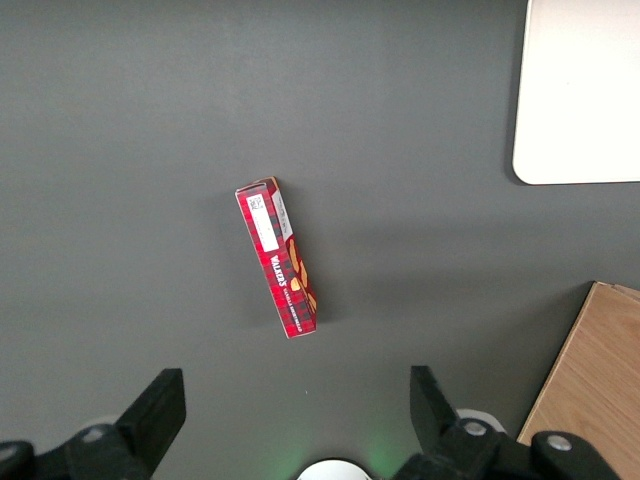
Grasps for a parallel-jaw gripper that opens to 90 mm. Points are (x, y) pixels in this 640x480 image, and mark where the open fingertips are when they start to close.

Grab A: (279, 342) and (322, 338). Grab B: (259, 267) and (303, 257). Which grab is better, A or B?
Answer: B

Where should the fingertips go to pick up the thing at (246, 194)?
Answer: [[250, 254], [306, 254]]

